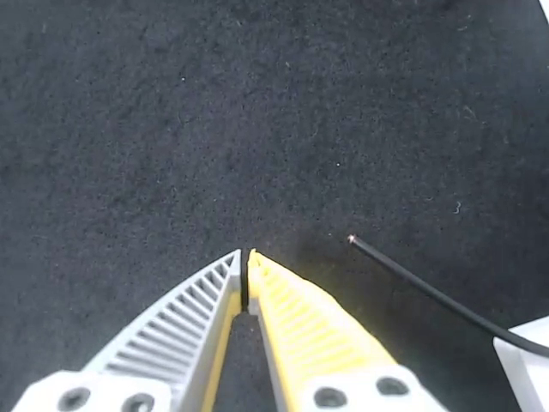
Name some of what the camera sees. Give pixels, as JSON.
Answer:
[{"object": "stray cable", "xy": [432, 292]}]

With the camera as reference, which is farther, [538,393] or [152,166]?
[152,166]

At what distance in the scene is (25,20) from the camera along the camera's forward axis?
0.610 ft

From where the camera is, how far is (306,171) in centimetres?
15.2

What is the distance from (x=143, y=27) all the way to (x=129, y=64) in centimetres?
1.9

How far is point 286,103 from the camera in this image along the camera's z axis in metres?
0.159

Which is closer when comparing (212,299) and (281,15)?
(212,299)

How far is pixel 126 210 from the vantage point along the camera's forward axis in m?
0.159

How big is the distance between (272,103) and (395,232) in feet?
0.231

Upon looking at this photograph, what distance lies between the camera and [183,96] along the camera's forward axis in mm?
166

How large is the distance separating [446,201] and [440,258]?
2.1cm

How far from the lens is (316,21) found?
0.166 m

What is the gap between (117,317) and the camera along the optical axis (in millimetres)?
150

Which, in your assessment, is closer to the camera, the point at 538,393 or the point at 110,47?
the point at 538,393

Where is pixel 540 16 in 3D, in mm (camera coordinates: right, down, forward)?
(110, -73, 154)

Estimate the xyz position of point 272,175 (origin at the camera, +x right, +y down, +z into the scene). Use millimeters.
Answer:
(3, -10, 154)

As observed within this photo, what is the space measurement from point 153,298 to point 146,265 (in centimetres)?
1.3

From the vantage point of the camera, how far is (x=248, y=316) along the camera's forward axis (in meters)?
0.143
